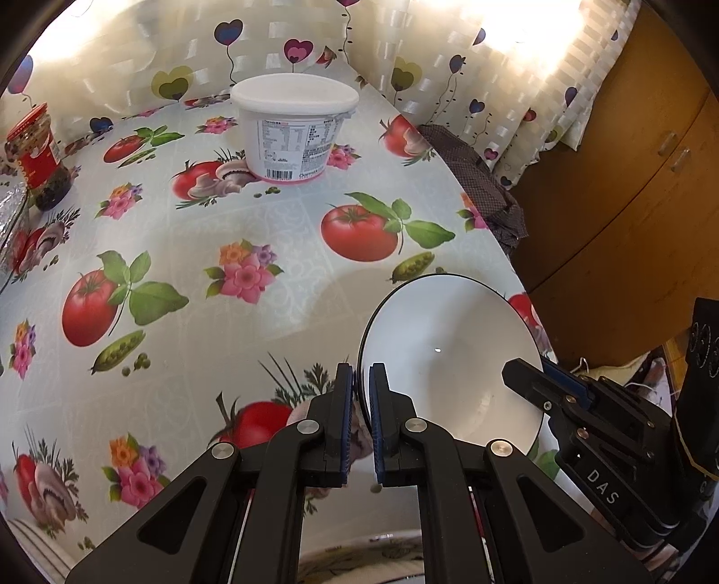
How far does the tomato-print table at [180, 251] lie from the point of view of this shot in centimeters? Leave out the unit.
18.6
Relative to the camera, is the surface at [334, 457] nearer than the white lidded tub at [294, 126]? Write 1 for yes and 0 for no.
1
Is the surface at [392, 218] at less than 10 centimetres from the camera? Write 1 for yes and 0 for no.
0
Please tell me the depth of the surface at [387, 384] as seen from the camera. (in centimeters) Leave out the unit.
10.1
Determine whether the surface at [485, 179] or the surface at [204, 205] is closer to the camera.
surface at [204, 205]
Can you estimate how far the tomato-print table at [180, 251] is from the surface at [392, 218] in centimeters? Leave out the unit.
19.3
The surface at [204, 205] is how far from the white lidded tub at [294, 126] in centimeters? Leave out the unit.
10.7
